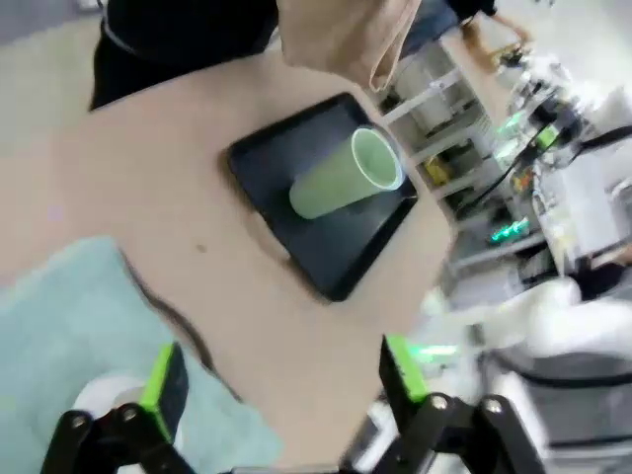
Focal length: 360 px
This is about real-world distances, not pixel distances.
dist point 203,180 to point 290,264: 17.5 centimetres
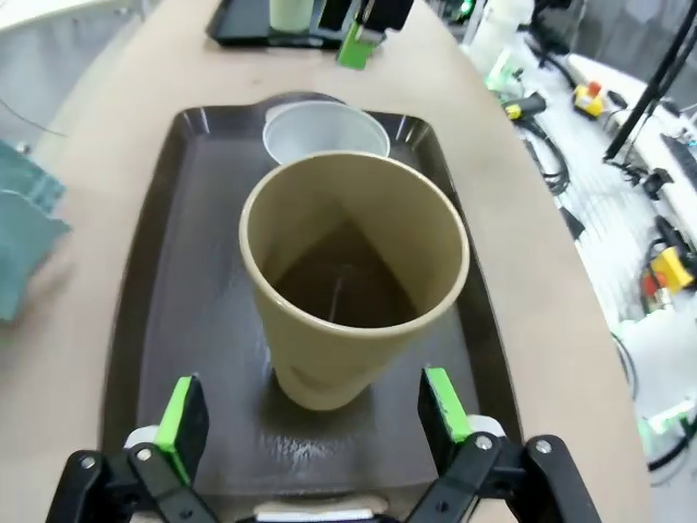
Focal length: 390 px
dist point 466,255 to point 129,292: 24.4 centimetres
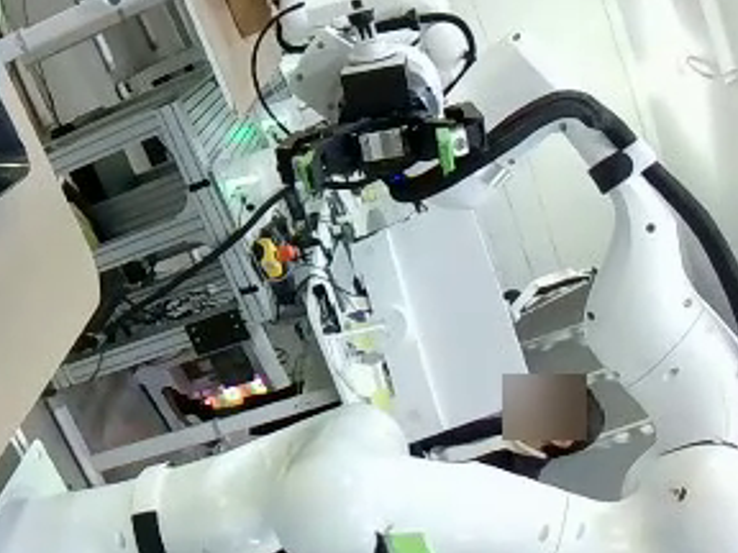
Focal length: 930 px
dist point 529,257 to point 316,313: 265.9 centimetres
